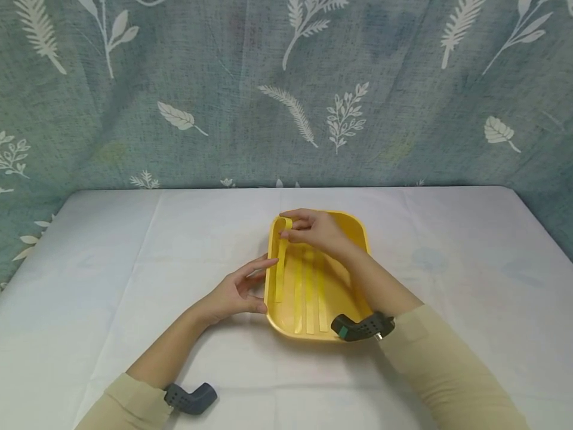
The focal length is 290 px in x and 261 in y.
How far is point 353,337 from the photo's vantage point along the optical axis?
1.184 feet

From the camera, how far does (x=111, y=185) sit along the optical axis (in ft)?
2.174

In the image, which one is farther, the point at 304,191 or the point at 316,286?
the point at 304,191

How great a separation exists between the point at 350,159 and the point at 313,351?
0.421m

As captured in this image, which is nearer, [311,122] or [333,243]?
[333,243]

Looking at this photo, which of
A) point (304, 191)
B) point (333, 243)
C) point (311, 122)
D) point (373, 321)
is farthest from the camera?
point (304, 191)

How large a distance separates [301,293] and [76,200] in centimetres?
55.4

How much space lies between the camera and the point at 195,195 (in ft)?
2.170

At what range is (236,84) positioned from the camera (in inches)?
19.07

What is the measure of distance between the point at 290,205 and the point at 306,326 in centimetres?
29.1

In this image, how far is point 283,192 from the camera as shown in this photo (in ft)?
2.217

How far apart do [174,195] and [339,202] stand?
38.0 centimetres

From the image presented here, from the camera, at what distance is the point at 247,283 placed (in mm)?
466

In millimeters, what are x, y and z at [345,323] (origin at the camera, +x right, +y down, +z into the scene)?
(74, 152, 366)

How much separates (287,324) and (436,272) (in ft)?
0.930

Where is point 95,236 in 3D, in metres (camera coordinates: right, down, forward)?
(-0.383, 0.048, 0.562)

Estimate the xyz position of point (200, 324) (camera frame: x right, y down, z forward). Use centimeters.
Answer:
(-12.2, 17.1, 40.3)

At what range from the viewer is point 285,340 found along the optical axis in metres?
0.434

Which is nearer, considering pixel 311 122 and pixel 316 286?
pixel 316 286

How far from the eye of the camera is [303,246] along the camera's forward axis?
0.539m

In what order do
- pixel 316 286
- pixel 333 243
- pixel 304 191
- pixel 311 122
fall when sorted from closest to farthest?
pixel 333 243 < pixel 316 286 < pixel 311 122 < pixel 304 191

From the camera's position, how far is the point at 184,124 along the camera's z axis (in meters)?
0.557

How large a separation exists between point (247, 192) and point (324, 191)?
7.15 inches
